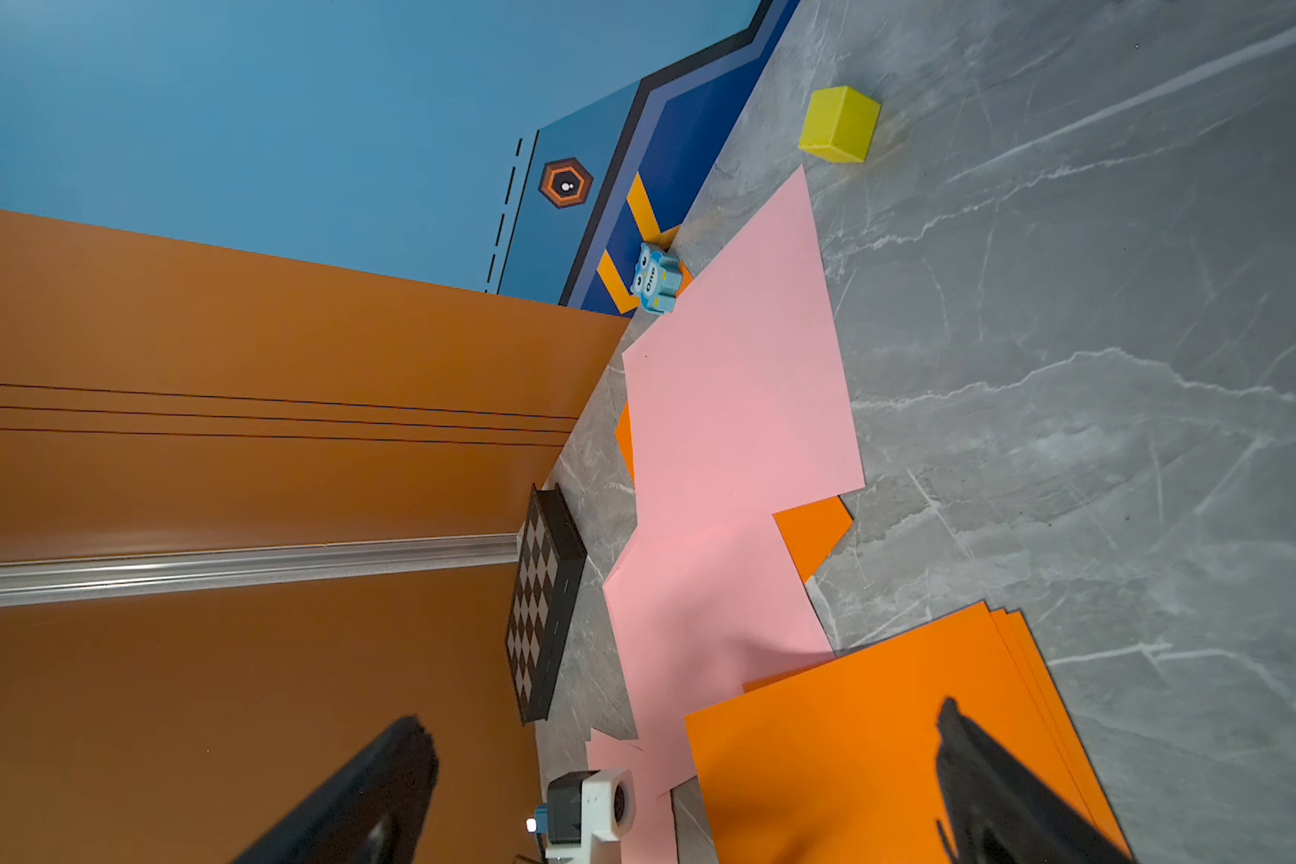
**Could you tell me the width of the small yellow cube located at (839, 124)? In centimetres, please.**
3.9 cm

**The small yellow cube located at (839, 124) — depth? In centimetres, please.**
29.1 cm

